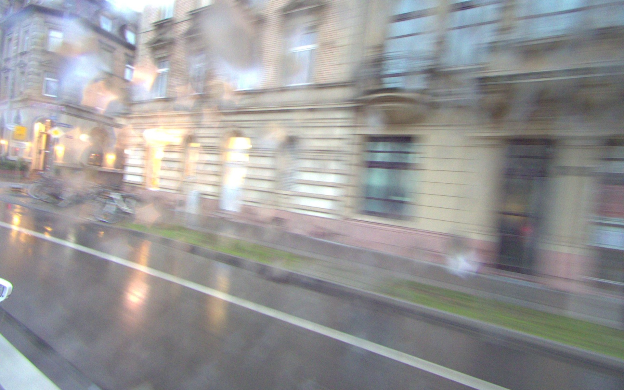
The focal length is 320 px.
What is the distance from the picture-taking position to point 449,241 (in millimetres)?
8782

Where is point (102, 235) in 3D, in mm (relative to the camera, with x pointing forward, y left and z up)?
(10385, 6841, -984)

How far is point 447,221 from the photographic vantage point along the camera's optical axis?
29.2 ft

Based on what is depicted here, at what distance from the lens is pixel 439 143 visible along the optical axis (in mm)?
9101

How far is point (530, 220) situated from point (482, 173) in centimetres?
169

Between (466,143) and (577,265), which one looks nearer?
(577,265)

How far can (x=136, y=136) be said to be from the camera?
17.5m

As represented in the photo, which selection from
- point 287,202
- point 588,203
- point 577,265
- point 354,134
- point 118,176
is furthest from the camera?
point 118,176

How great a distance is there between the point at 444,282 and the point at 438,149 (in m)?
3.58

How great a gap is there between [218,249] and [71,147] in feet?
88.5

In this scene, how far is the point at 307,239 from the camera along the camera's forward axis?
425 inches

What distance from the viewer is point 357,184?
10.6 metres

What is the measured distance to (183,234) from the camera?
9.42 meters

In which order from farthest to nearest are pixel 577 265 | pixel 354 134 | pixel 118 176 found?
pixel 118 176 → pixel 354 134 → pixel 577 265

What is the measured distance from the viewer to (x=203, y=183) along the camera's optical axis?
47.5 feet

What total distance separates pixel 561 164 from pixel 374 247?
5230 millimetres

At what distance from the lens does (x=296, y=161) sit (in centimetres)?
1238

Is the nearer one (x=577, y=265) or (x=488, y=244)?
(x=577, y=265)

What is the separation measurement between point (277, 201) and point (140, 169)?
9.42 m

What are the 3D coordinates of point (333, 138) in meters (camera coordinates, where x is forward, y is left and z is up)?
(11.08, -0.70, 2.16)

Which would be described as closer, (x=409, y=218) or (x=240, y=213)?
(x=409, y=218)

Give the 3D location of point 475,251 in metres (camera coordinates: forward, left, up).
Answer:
(8.25, -4.17, -1.18)

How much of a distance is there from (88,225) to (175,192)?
5905 millimetres
